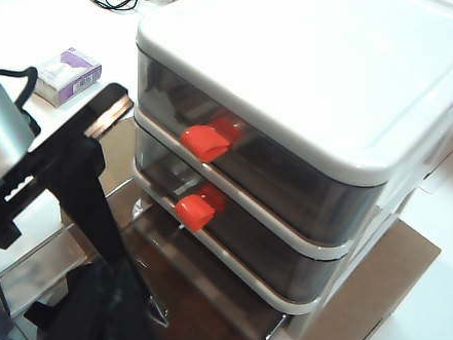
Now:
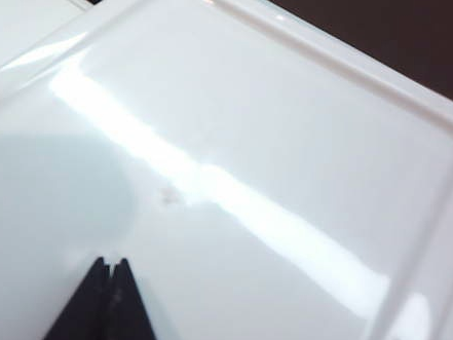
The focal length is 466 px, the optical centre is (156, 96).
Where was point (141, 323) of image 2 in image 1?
on the gripper
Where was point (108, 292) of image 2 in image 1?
on the gripper
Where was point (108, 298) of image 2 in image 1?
on the gripper
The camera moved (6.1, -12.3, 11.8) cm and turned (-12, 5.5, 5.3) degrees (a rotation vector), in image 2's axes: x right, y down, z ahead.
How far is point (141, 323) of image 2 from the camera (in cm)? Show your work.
Match in image 1: it moves with the camera, so can't triangulate
Depth by eye ~ 7.9 cm
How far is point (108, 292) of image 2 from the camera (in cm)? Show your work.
Match in image 1: it moves with the camera, so can't triangulate
Depth by eye ~ 8.8 cm
